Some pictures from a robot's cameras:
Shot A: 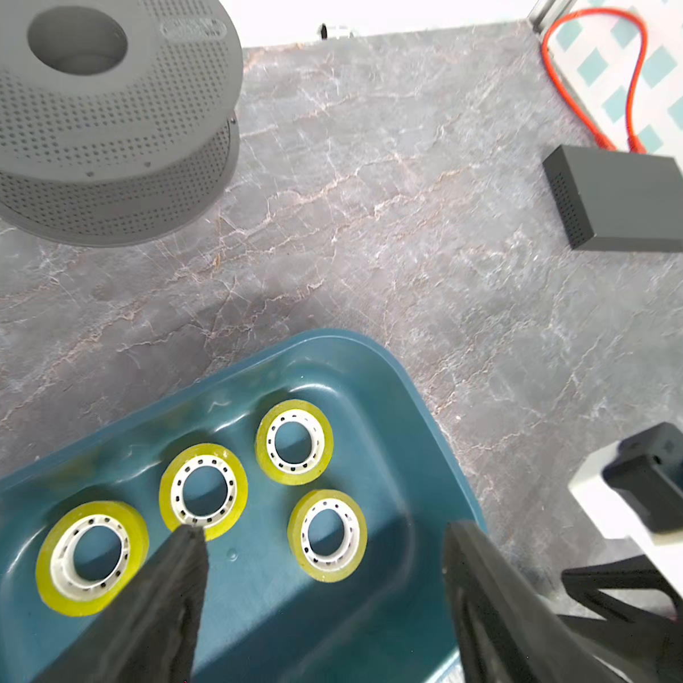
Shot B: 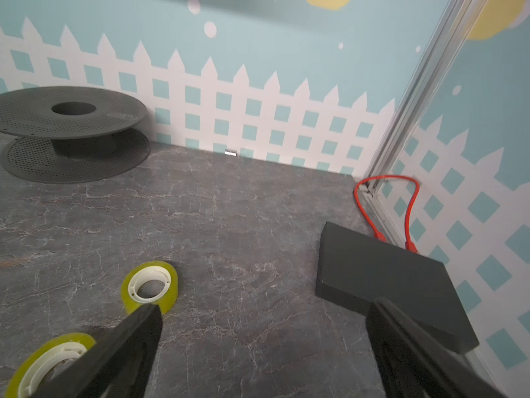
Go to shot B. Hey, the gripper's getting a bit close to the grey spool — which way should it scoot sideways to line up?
left

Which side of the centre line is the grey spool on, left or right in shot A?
left

